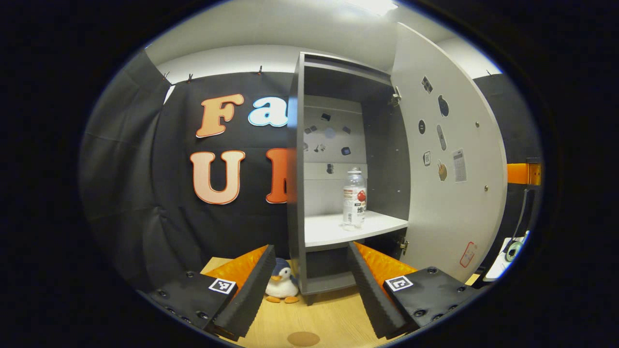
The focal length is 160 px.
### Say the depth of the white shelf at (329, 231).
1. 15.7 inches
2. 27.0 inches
1

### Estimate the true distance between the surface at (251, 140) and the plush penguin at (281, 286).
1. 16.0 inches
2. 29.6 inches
2

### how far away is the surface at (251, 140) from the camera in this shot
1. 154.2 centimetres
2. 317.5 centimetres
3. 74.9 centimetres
3

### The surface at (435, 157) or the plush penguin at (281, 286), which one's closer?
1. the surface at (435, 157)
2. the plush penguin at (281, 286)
1

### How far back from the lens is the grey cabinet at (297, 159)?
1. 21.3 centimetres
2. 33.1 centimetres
2

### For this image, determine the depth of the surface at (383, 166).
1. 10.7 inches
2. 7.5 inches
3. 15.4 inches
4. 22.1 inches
4

